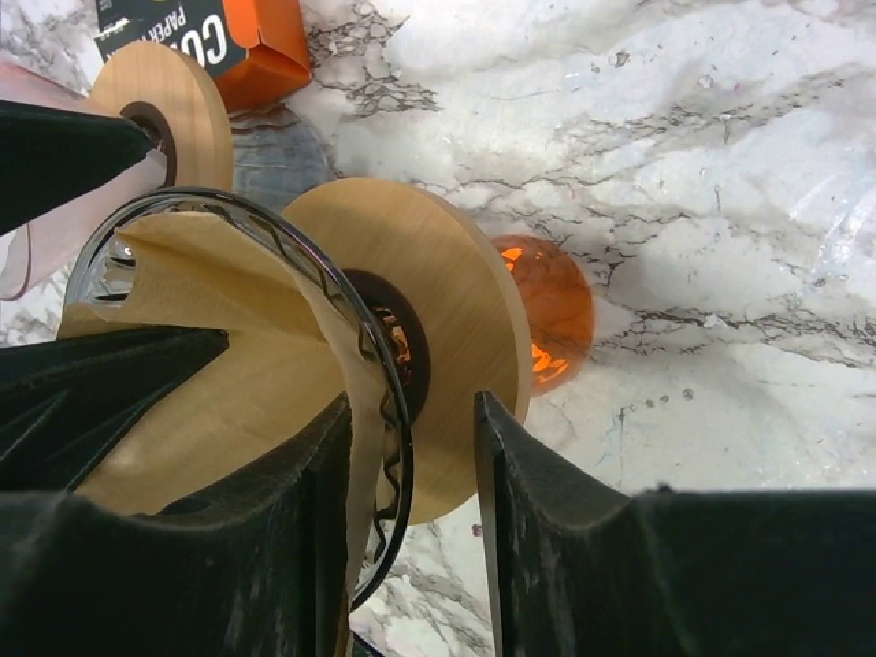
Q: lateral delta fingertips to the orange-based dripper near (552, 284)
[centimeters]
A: 6.5 cm to the right.
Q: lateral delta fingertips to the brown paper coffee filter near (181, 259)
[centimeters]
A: 6.2 cm to the left.
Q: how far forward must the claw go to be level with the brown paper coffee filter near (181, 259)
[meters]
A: 0.024 m.
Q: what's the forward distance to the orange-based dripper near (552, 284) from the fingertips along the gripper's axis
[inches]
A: 4.8 in.
